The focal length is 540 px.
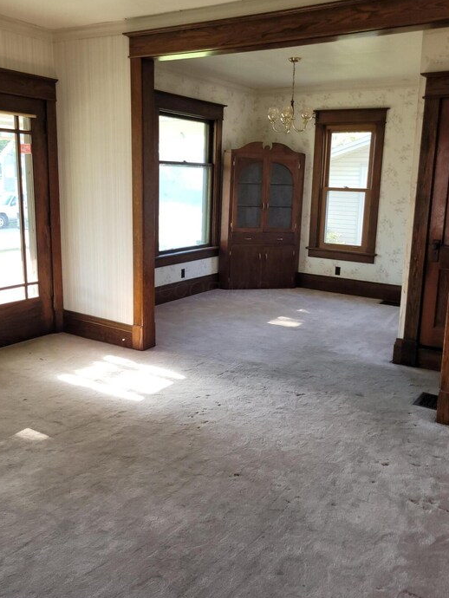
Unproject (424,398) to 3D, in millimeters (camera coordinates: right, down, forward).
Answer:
(1490, 740, 4059)

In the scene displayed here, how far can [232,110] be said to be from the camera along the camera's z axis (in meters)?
7.58

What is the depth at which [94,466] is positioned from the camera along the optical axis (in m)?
2.97

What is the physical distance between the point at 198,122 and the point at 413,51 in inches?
112

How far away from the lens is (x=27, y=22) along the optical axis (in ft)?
14.8

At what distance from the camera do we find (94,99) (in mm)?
4780

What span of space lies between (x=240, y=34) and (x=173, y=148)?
2.94 metres

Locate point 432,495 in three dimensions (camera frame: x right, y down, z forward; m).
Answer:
(1.08, 1.01, 2.82)

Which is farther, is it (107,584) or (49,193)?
(49,193)

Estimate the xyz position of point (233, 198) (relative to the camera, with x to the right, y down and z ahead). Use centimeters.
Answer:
(13, -140, 747)

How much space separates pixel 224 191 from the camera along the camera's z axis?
7485mm

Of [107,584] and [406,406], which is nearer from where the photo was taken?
[107,584]

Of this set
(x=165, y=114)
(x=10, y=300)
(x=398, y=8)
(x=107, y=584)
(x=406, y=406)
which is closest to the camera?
(x=107, y=584)

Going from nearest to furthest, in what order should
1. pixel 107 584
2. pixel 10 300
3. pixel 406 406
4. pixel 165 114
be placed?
pixel 107 584 < pixel 406 406 < pixel 10 300 < pixel 165 114

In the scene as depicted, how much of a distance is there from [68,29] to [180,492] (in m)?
4.08

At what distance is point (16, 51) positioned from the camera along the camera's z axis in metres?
4.59

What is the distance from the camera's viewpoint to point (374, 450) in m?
3.26

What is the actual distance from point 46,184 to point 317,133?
164 inches

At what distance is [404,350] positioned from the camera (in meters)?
4.75

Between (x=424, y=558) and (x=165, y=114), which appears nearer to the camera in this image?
(x=424, y=558)

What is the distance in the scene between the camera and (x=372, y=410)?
150 inches

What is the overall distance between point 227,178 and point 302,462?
5078 millimetres

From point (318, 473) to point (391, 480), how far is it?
39 centimetres
